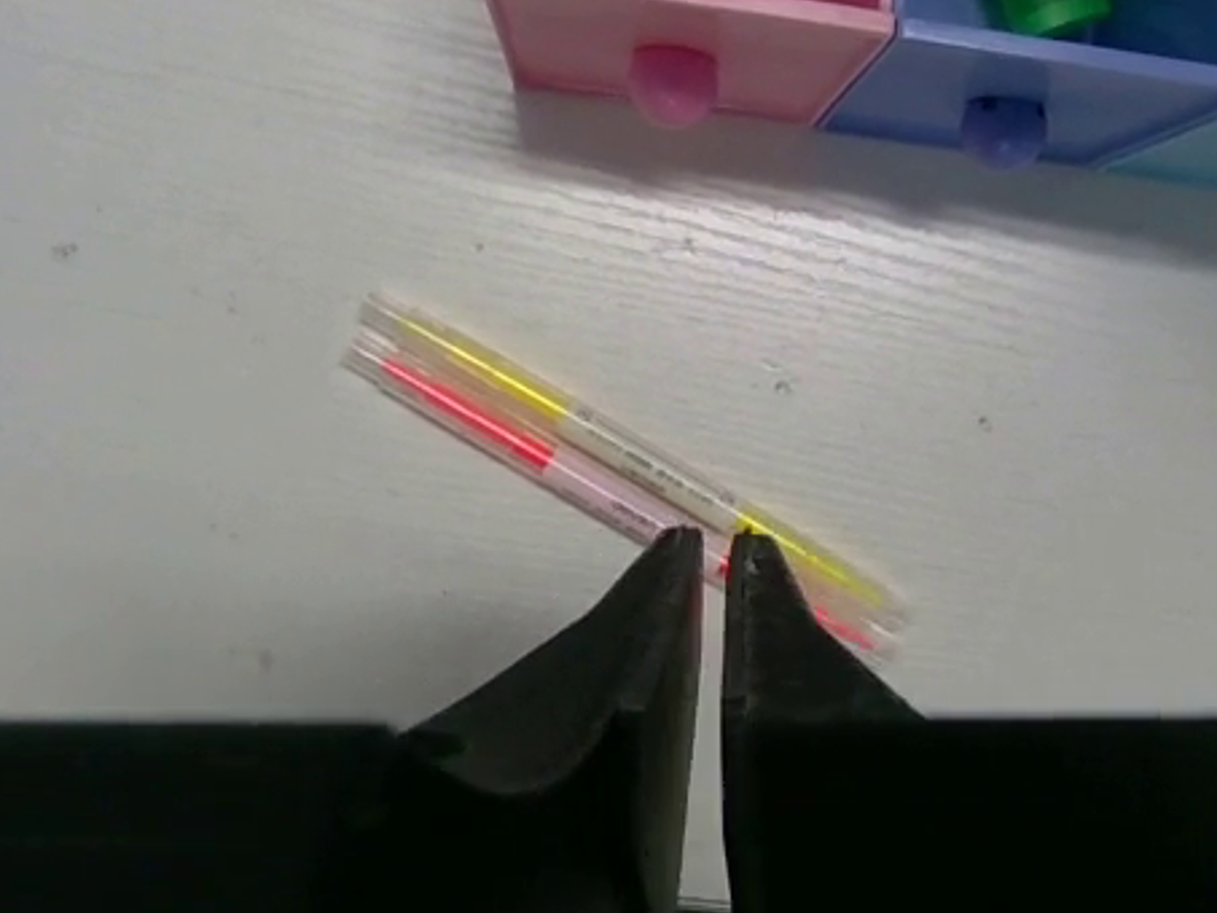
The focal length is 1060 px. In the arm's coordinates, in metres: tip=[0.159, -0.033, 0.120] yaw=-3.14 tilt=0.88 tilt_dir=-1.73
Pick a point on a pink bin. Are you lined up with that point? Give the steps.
Pink bin: at (710, 38)
Where the gripper would land if lowered vertically: (648, 495)
Error right in the picture ≈ 0.007 m
Error up in the picture ≈ 0.094 m
Picture right, in the arm's axes = (cos(yaw), sin(yaw)) = (cos(-3.14), sin(-3.14)) = (-1.000, -0.002)
Picture up, in the arm's axes = (-sin(yaw), cos(yaw)) = (0.002, -1.000)
Move = error right × picture right + error up × picture up = 0.007 × (-1.000, -0.002) + 0.094 × (0.002, -1.000) = (-0.007, -0.094) m
Goal = tip + move = (0.159, -0.033) + (-0.007, -0.094) = (0.152, -0.127) m
Length of the move = √((-0.007)² + (-0.094)²) = 0.094 m
Lined up (within 0.02 m)? 0.094 ≥ 0.02, so no
